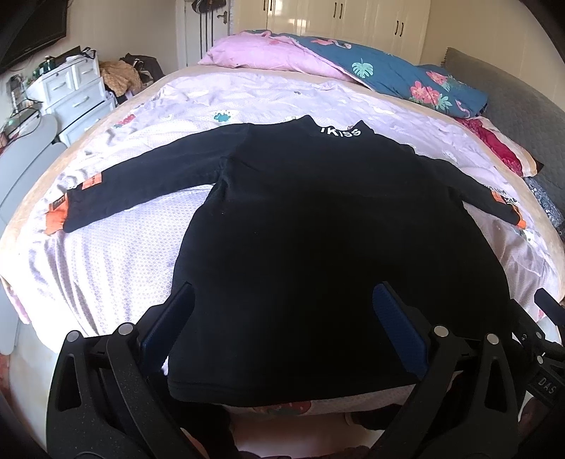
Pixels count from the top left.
(1) Need the farther of the point at [333, 105] and the point at [244, 303] from the camera.
A: the point at [244, 303] B: the point at [333, 105]
Solution: B
(2) Where along the depth axis is the point at [398, 279], counting from the camera?
A: 0.121 m B: 0.046 m C: 0.198 m D: 0.074 m
Solution: C
(3) Not the pixel distance, the real one: how far is the point at [260, 109] from the point at [120, 301]?
A: 1.799 m B: 0.925 m C: 0.476 m
Solution: C
(4) At what distance from the camera does the point at [190, 148] appear?
A: 0.542 m B: 0.318 m C: 0.187 m D: 0.109 m
Solution: B
(5) distance from camera to the point at [170, 316]?
A: 0.040 m B: 0.080 m
Solution: B
(6) Distance, the point at [398, 279] to the point at [170, 316]?
A: 0.207 m B: 0.353 m
Solution: A
(7) Is the point at [120, 301] less than 0.3 m out from the lens?
A: Yes B: No
Solution: A
(8) At what distance from the camera does the point at [260, 109] appear?
A: 0.220 m B: 0.466 m
Solution: B
